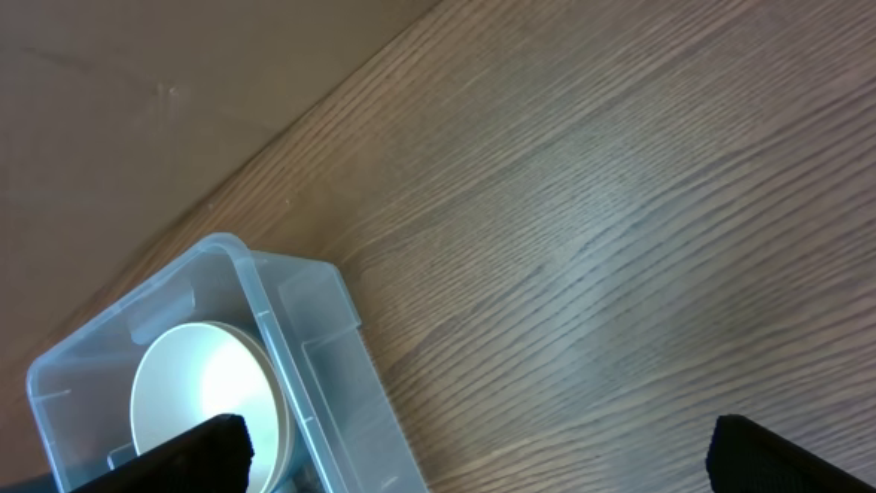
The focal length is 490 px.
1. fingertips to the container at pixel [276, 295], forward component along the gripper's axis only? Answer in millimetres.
243 mm.
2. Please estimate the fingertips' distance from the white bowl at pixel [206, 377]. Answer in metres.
0.431 m.
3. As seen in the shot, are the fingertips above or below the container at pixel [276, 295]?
Below.
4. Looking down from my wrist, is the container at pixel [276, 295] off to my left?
Yes.
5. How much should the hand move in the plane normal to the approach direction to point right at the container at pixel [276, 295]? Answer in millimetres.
Left 147 mm; down 97 mm.
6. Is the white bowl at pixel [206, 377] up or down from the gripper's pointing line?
Down.
